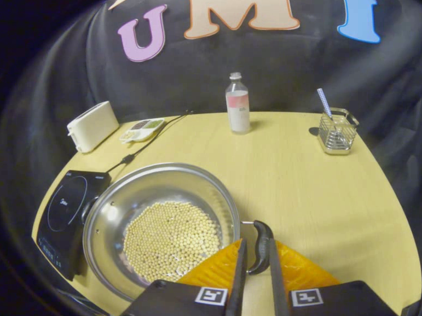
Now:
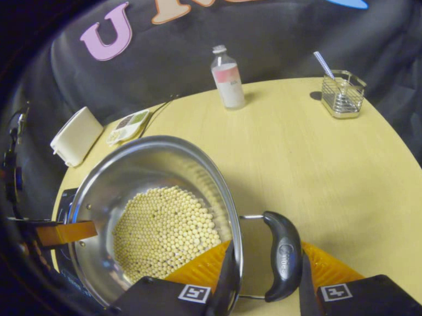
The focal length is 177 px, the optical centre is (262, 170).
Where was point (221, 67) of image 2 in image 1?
[234, 93]
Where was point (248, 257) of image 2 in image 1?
hidden
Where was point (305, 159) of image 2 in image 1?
[289, 186]
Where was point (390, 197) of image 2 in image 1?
[362, 228]
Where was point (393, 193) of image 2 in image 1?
[366, 225]
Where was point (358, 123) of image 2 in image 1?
[348, 160]
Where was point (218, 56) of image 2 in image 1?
[233, 82]
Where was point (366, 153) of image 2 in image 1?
[348, 187]
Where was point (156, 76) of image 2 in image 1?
[177, 89]
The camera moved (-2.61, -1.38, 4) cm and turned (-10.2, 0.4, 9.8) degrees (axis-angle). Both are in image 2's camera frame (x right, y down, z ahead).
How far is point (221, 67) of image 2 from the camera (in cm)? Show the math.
Match in image 1: (234, 93)
Lens distortion: too large to triangulate
Depth ≈ 33.1 cm
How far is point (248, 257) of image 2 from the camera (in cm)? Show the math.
Match in image 1: hidden, so can't triangulate
Depth ≈ 21.9 cm
